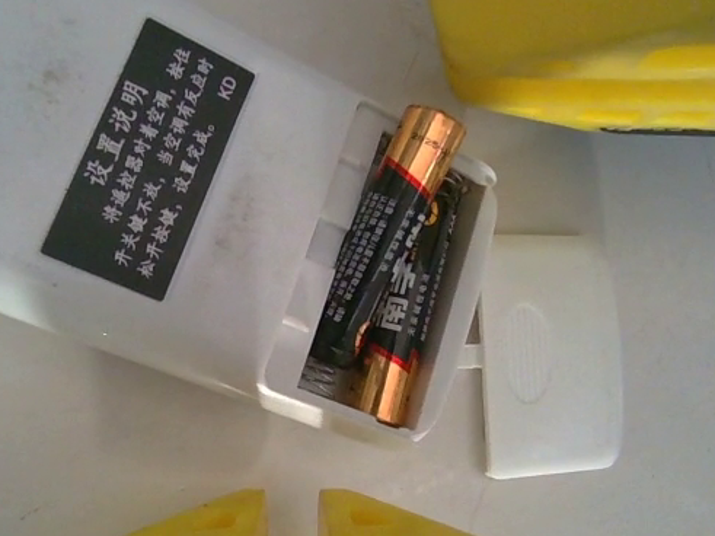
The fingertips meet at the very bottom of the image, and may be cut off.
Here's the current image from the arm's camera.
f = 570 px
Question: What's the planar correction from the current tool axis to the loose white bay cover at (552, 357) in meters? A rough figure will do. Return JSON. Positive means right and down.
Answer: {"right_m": 0.05, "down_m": -0.01}

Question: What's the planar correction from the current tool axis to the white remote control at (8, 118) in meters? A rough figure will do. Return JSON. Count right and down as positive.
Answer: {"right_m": -0.04, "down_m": -0.06}

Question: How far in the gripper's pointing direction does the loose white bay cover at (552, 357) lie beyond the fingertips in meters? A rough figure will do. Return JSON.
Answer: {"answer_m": 0.03}

